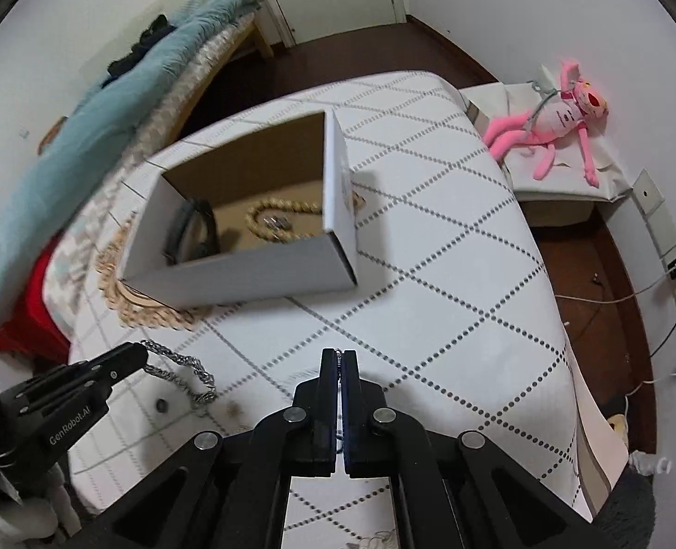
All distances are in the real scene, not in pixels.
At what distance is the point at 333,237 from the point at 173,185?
0.206 meters

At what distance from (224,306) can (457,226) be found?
198 mm

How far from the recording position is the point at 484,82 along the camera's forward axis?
3.068 feet

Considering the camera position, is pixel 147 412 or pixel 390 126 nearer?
pixel 147 412

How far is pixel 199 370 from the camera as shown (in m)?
0.207

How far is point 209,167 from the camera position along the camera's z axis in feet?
0.763

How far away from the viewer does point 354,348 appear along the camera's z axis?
0.607ft

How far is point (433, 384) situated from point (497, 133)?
614 millimetres

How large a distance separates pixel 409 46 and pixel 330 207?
175.7 cm

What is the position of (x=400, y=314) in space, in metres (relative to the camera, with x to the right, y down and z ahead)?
(0.042, 0.027, 0.187)

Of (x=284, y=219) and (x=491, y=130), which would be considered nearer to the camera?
(x=284, y=219)

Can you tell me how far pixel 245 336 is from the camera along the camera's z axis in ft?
0.686

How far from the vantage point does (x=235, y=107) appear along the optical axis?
130.8cm

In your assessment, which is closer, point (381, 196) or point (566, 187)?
point (381, 196)

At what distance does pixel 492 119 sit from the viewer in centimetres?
57.7

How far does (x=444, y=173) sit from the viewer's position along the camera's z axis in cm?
22.8

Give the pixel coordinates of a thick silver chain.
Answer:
[180, 371]

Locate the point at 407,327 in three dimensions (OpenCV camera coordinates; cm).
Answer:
(4.6, 3.5, 18.2)
